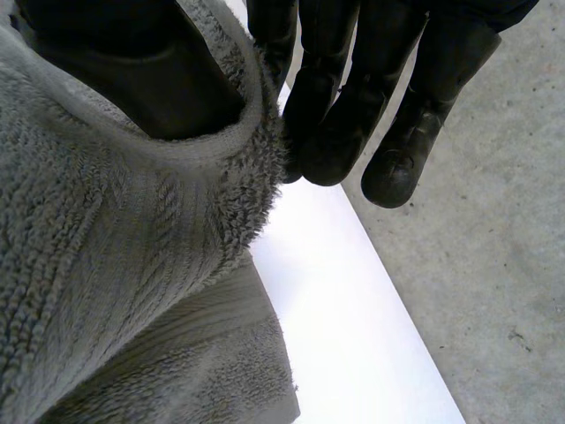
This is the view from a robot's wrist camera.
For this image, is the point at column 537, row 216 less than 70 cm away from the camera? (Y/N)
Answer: Y.
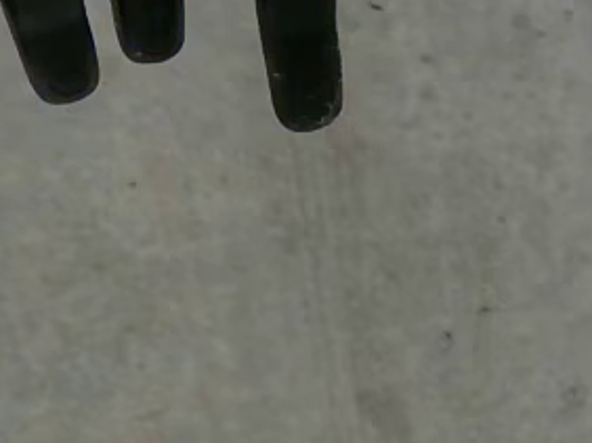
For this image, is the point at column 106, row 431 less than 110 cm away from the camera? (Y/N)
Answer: Y.
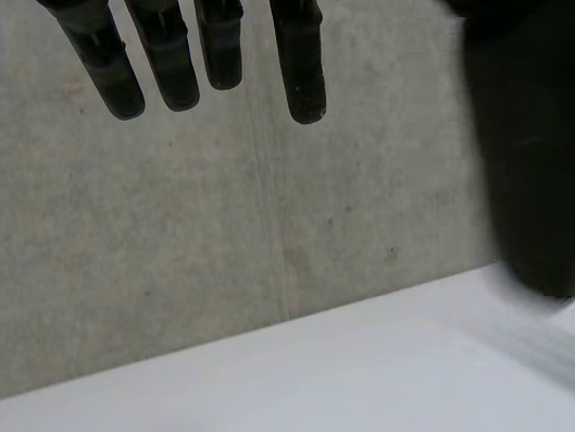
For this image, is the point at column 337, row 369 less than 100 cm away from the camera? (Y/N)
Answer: Y.
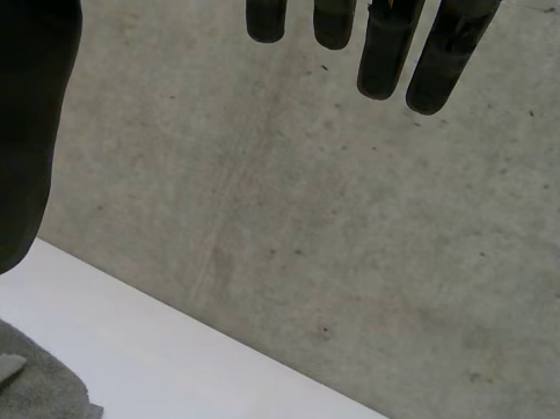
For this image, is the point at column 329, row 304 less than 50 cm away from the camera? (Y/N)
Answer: N.
